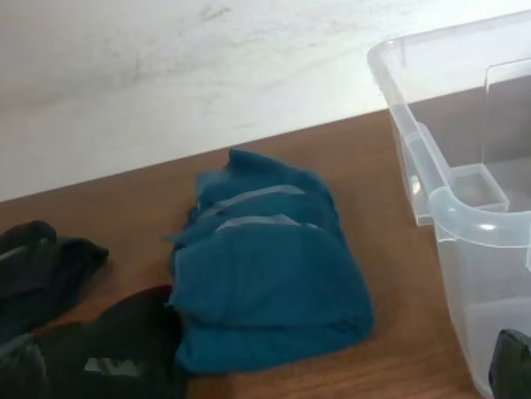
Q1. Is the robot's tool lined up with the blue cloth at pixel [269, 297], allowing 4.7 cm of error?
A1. No.

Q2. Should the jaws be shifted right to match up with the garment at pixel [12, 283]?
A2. No.

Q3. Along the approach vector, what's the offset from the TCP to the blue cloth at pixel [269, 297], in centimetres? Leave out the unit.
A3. 15.0

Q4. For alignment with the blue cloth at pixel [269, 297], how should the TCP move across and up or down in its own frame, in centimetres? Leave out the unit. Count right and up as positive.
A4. [-0.2, -10.5]

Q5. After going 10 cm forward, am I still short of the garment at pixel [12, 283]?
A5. Yes.

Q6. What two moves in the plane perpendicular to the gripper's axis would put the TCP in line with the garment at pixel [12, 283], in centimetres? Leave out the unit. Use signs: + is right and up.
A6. [-22.4, -16.8]

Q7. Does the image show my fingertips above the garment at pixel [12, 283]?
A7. No.

